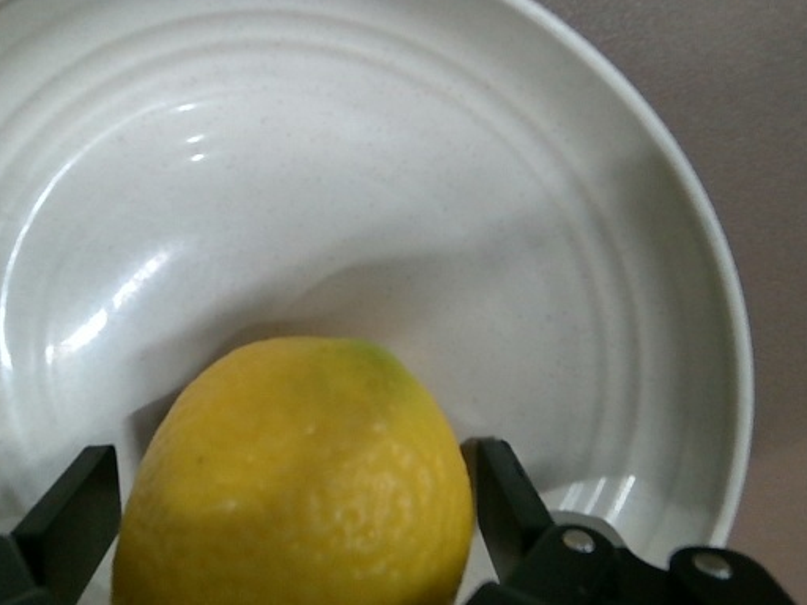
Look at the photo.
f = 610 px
The lemon closer than 2 inches to the fingertips? Answer: no
